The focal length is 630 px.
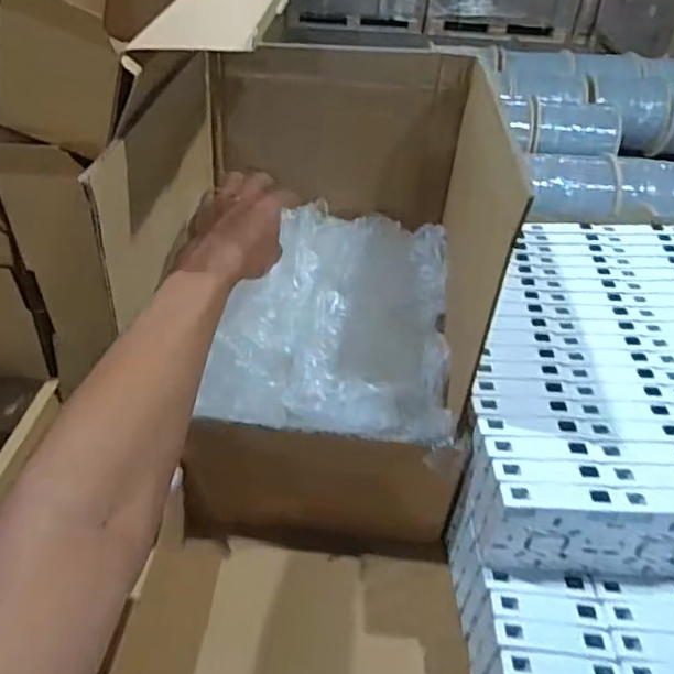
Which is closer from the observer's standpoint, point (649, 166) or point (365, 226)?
point (365, 226)

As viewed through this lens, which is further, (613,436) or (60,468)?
(613,436)

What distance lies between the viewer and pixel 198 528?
616 millimetres

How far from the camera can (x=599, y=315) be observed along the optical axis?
25.59 inches

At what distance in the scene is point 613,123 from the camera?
2.43 m

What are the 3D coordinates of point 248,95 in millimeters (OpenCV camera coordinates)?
(-94, -258, 642)

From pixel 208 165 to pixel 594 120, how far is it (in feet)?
7.23

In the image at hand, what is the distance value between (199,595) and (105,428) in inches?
12.29

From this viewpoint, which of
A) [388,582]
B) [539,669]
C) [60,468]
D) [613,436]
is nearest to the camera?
[60,468]

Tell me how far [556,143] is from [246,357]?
2208 mm

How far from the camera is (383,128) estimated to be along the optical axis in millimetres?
667

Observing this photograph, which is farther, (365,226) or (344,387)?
(365,226)

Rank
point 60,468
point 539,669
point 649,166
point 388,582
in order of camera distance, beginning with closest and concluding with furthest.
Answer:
point 60,468 < point 539,669 < point 388,582 < point 649,166

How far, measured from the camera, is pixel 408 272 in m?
0.66

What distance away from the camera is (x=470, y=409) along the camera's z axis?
549mm

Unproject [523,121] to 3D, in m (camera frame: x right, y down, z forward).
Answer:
(0.730, -0.849, 2.454)

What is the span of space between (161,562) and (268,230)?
0.33 metres

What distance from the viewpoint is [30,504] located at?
0.948ft

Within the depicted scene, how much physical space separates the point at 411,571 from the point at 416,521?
4.8cm

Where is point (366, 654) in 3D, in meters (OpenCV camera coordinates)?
(0.023, 0.267, 0.561)

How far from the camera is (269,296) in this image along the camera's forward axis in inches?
23.39

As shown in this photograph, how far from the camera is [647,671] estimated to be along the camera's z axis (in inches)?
19.32

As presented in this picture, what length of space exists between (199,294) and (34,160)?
7.13 inches
